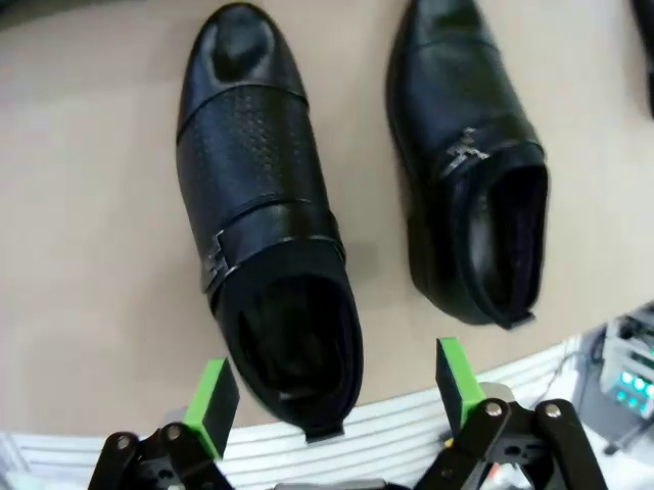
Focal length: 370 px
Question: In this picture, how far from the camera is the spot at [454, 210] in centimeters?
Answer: 22.0 cm.

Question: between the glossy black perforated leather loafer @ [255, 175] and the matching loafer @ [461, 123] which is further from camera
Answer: The matching loafer.

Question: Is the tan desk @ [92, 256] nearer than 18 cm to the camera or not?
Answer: No.

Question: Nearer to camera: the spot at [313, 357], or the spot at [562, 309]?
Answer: The spot at [313, 357].

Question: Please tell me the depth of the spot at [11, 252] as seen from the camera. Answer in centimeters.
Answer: 20.5 cm.

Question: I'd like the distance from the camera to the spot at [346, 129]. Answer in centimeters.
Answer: 26.0 cm.

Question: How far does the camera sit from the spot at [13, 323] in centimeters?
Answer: 21.4 cm.

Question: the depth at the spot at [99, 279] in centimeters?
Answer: 23.1 cm.

